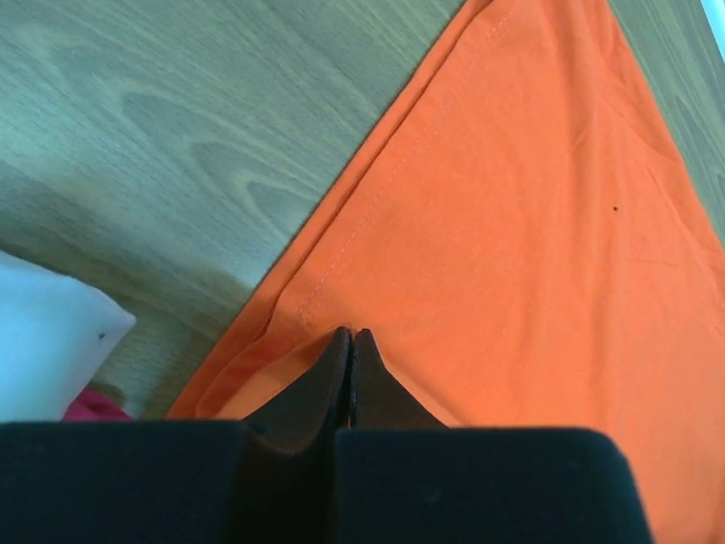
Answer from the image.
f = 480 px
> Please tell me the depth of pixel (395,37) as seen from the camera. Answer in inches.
8.3 inches
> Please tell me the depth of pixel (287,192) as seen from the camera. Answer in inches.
7.6 inches
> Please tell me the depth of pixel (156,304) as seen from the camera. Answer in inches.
6.7 inches
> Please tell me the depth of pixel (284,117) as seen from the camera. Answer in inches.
7.4 inches
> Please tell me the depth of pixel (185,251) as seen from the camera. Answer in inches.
6.9 inches
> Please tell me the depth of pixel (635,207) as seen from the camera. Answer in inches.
12.8 inches
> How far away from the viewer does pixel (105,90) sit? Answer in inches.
6.1 inches
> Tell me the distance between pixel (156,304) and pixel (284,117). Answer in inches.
3.3 inches
